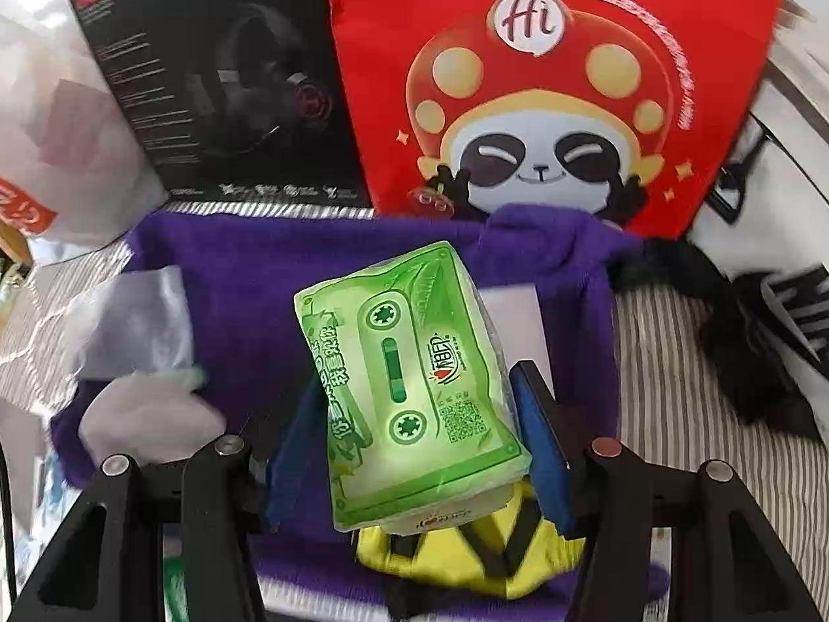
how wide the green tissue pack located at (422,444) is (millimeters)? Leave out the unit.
48
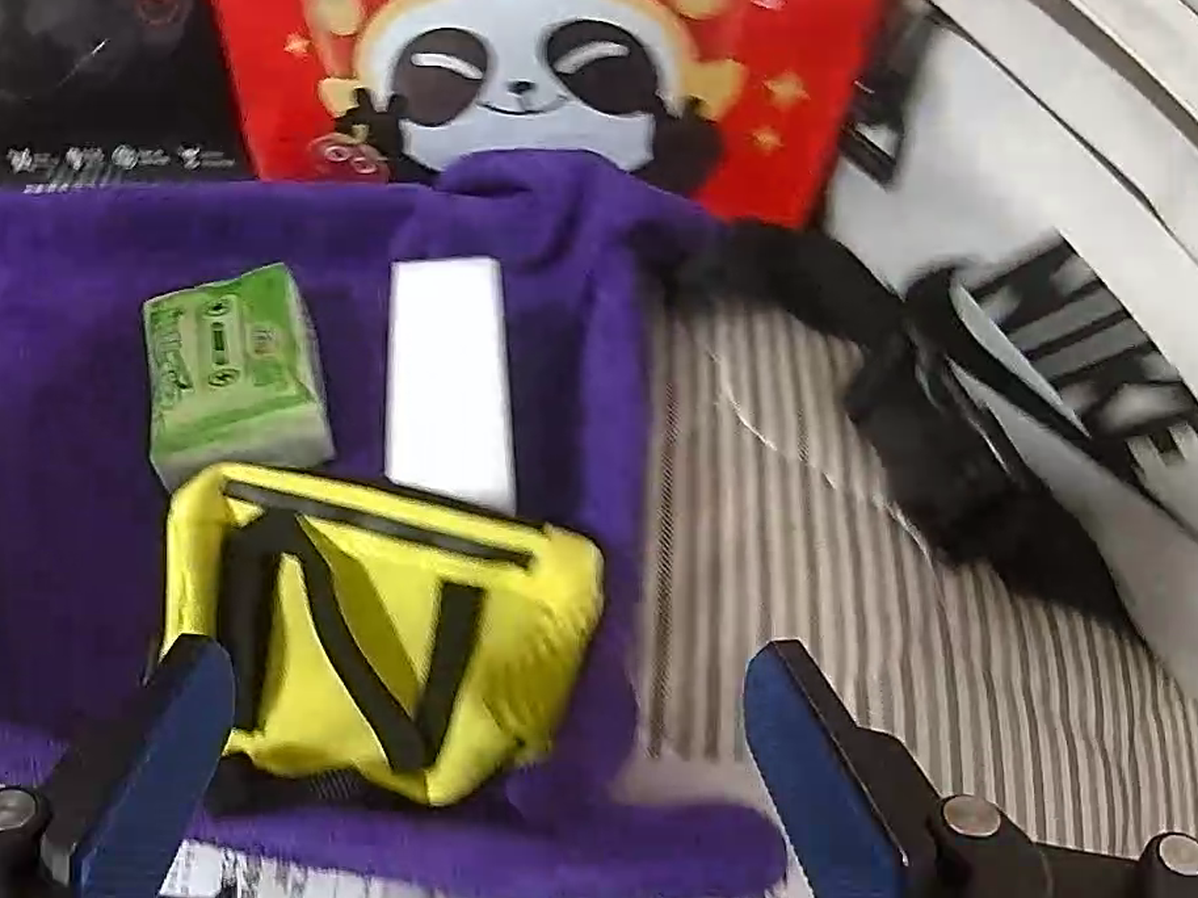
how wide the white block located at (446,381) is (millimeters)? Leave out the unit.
31
